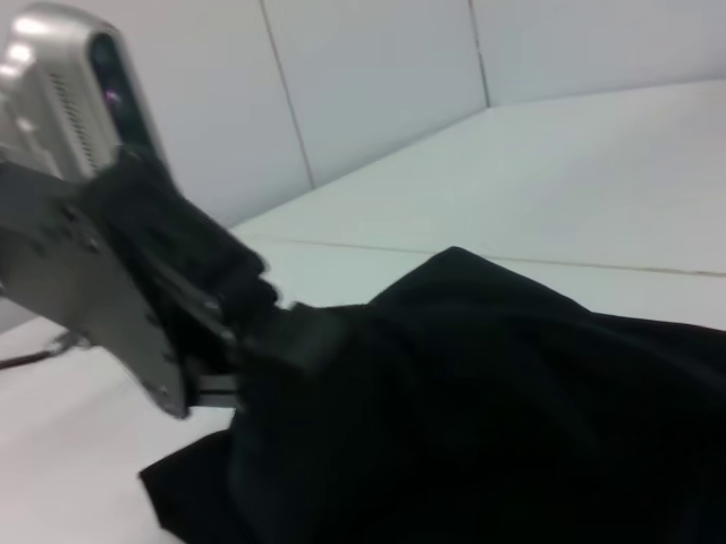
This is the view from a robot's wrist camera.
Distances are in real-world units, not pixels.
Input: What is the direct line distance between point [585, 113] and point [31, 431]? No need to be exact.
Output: 32 in
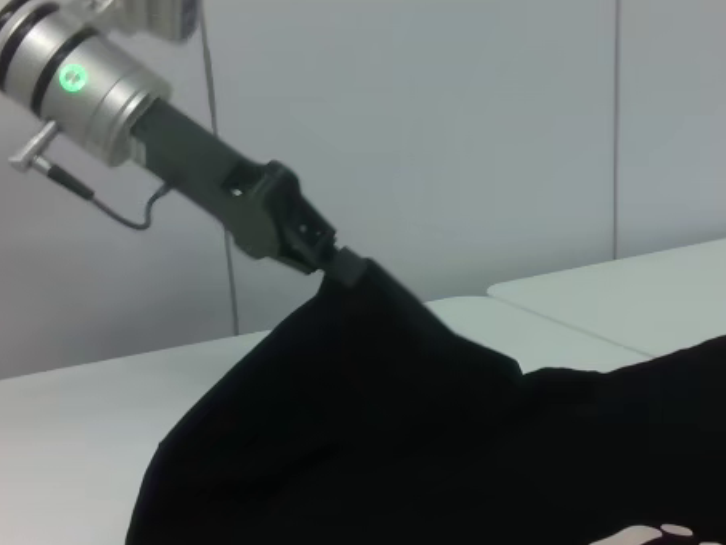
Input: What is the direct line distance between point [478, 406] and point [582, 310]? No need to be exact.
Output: 11 in
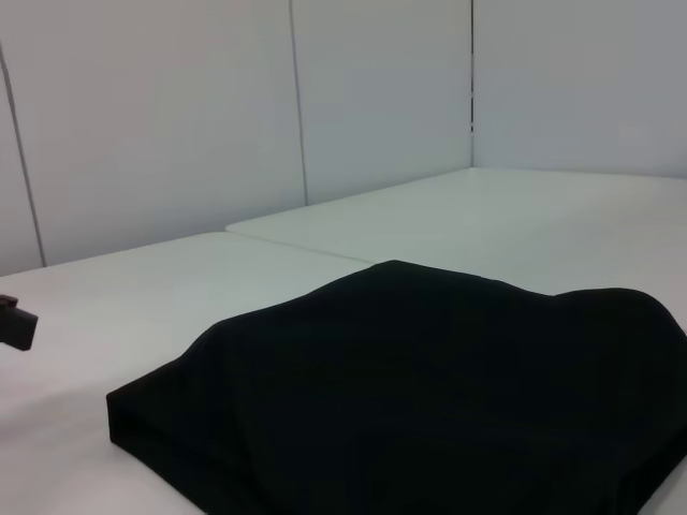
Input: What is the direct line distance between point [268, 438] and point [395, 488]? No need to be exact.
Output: 3 in
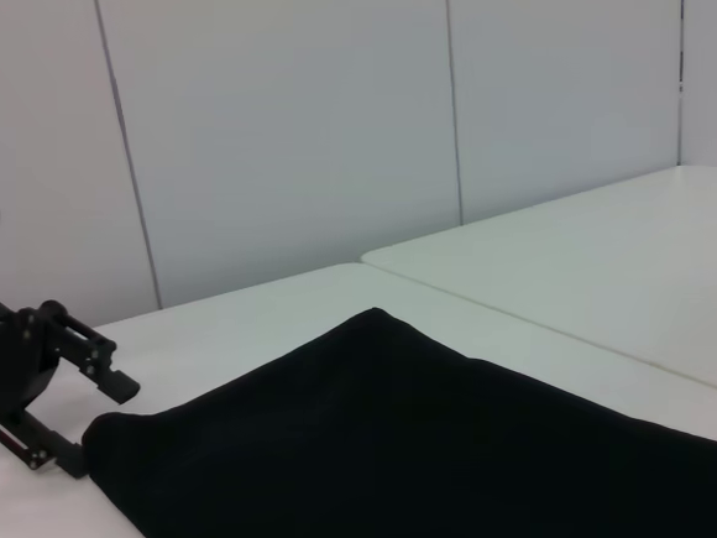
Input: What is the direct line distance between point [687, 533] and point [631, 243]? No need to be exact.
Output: 20 in
